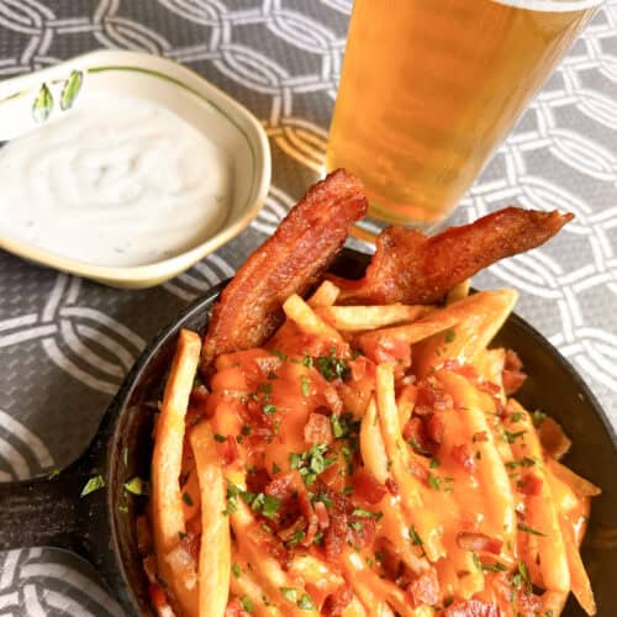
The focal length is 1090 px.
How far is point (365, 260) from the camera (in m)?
0.387
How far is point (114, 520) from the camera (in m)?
0.314
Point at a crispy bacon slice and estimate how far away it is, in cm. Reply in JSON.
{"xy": [444, 257], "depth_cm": 38.0}
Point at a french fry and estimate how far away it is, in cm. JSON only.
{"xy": [402, 465], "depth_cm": 33.8}
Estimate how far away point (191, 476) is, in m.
0.339
